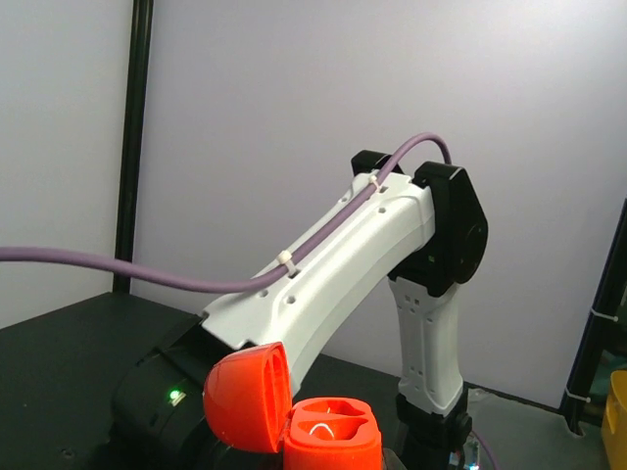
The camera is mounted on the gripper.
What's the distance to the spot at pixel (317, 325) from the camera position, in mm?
251 millimeters.
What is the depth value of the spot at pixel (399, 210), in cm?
28.8 centimeters.
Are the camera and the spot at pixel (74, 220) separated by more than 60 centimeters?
Yes.
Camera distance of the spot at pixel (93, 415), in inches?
24.0 inches.
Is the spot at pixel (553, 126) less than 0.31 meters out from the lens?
No.
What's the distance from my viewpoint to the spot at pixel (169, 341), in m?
0.242 meters.
